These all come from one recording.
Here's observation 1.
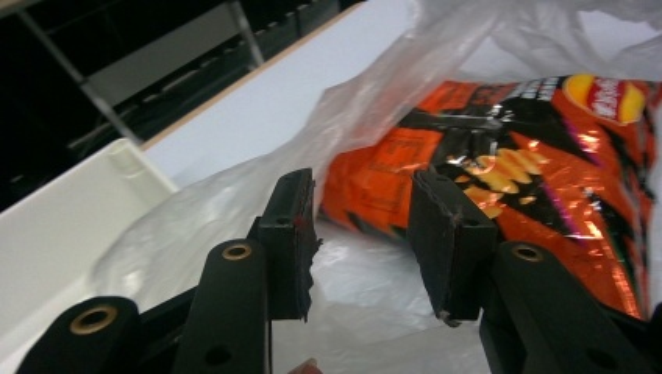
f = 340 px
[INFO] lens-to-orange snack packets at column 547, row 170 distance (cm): 17
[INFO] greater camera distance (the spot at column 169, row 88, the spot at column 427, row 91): spot at column 169, row 88
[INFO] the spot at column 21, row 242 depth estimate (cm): 25
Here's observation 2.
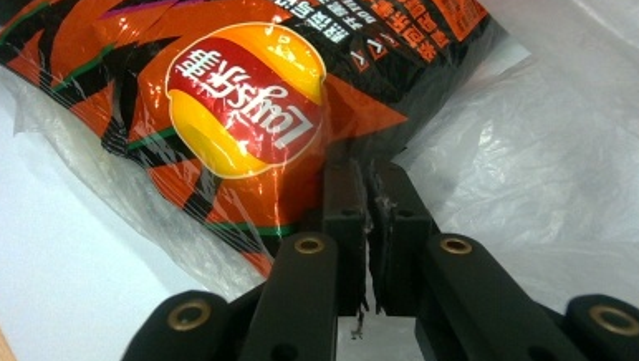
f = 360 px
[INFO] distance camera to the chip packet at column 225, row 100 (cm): 11
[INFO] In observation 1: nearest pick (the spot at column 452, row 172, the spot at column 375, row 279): spot at column 452, row 172
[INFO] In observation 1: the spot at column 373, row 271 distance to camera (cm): 23
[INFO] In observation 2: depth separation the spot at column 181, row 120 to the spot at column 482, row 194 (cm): 5
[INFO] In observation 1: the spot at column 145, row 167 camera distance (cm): 25
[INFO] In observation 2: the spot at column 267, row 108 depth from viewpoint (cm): 9
